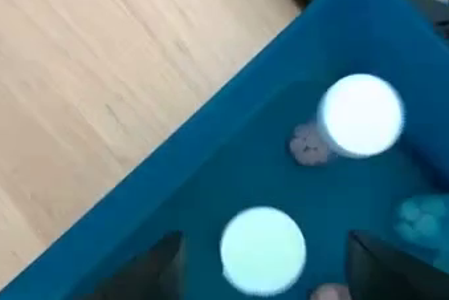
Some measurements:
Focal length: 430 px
### Can you estimate how wide the round white cap @ (264, 248) actually is?
About 2.6 centimetres

### Tell me the distance from the camera to the round white cap @ (264, 248).
About 13.0 centimetres

